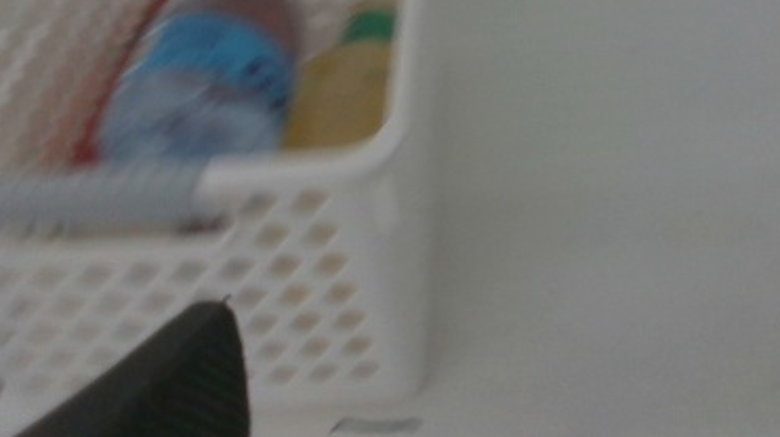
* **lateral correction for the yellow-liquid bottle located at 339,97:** Left
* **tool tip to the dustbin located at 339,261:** 8 inches
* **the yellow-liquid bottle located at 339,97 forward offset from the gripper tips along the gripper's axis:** 11 inches
